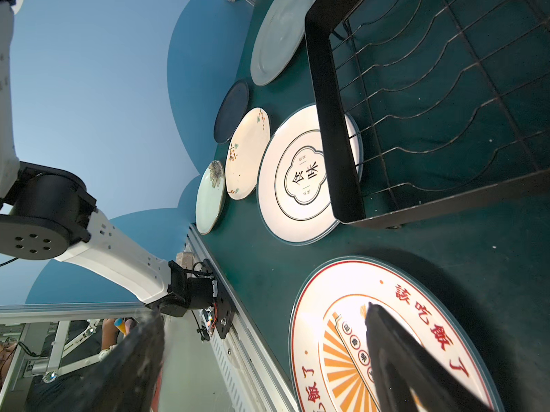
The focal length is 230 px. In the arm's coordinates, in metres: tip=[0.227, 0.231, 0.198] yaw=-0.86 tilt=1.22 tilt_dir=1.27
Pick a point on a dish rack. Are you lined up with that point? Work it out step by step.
Dish rack: at (457, 80)
Spot straight below the gripper: (435, 312)
Offset right in the image ≈ 0.070 m
Offset up in the image ≈ 0.180 m
Image right, in the arm's axes = (cos(yaw), sin(yaw)) = (cos(-0.86), sin(-0.86)) = (0.652, -0.758)
Image up, in the arm's axes = (-sin(yaw), cos(yaw)) = (0.758, 0.652)
Move = offset right × image right + offset up × image up = 0.070 × (0.652, -0.758) + 0.180 × (0.758, 0.652) = (0.182, 0.064) m
New position = tip + move = (0.227, 0.231) + (0.182, 0.064) = (0.409, 0.295) m
Length of the move = √(0.182² + 0.064²) = 0.193 m
Lined up (within 0.02 m)? 0.193 ≥ 0.02, so no
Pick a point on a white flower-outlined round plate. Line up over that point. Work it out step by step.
White flower-outlined round plate: at (294, 193)
Spot straight below the gripper: (435, 312)
Offset right in the image ≈ -0.154 m
Offset up in the image ≈ 0.159 m
Image right, in the arm's axes = (cos(yaw), sin(yaw)) = (cos(-0.86), sin(-0.86)) = (0.652, -0.758)
Image up, in the arm's axes = (-sin(yaw), cos(yaw)) = (0.758, 0.652)
Move = offset right × image right + offset up × image up = -0.154 × (0.652, -0.758) + 0.159 × (0.758, 0.652) = (0.020, 0.220) m
New position = tip + move = (0.227, 0.231) + (0.020, 0.220) = (0.247, 0.451) m
Length of the move = √(0.020² + 0.220²) = 0.221 m
Lined up already (within 0.02 m)? 0.221 ≥ 0.02, so no
